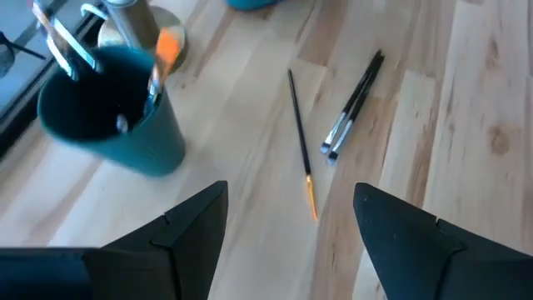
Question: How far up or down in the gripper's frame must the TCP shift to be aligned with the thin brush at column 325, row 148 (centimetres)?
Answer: down 3.5 centimetres

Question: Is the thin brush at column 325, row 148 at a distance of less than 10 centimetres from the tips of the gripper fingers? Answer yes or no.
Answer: no

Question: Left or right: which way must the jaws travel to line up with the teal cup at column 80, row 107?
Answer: left

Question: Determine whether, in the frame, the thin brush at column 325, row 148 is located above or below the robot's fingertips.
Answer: above

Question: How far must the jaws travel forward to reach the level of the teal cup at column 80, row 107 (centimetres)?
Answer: 10.4 centimetres

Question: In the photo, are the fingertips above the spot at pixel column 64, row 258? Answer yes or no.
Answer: yes

